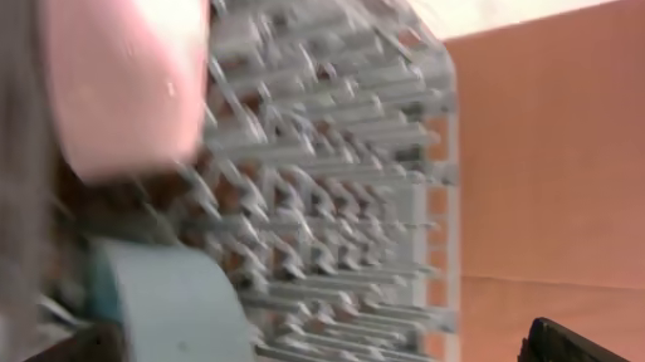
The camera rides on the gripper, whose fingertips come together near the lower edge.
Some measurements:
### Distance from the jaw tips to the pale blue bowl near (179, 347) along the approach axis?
1.4 in forward.

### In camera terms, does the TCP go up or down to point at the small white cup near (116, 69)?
Shift up.

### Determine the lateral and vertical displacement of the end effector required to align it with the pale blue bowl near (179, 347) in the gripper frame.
Move the gripper 1.9 in to the left and 1.3 in down.

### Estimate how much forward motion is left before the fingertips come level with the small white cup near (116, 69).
2.9 in more.

